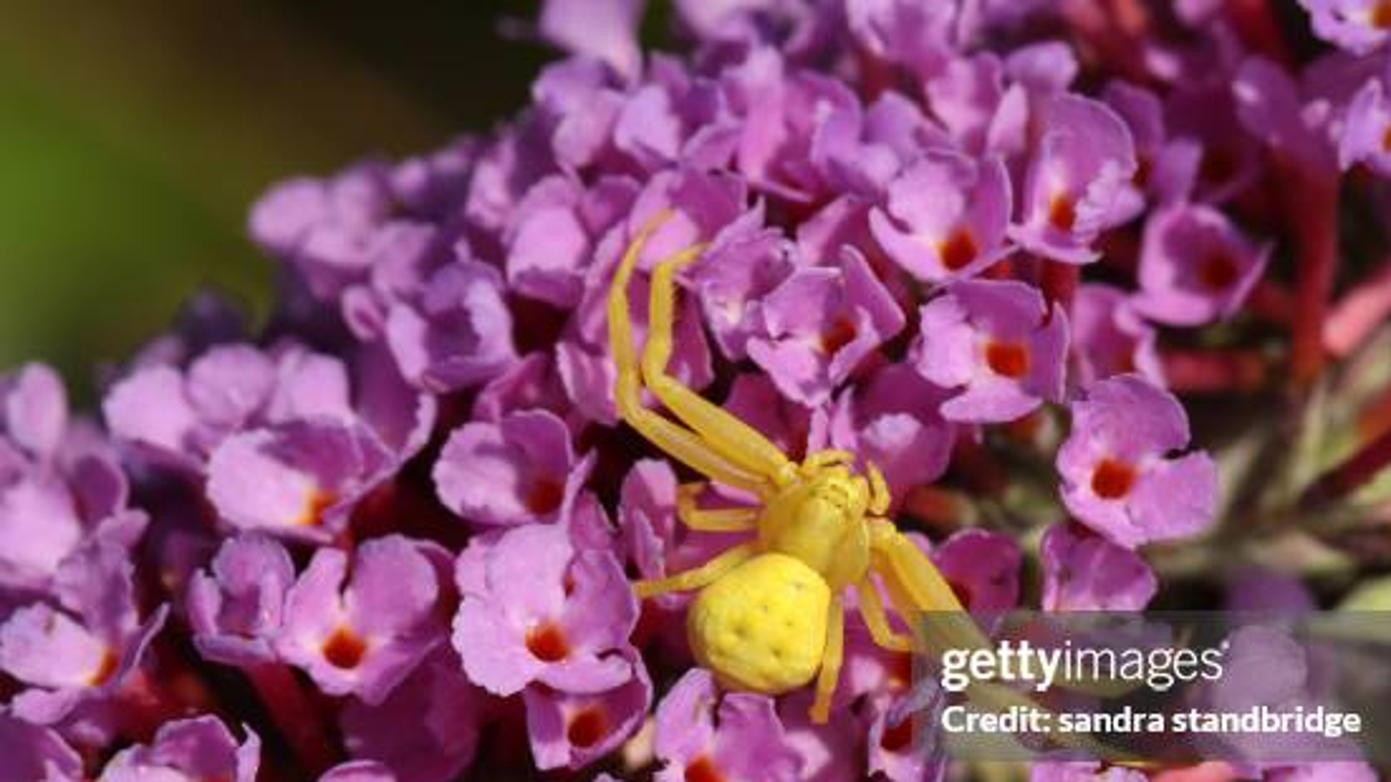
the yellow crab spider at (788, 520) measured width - 1.0 centimeters
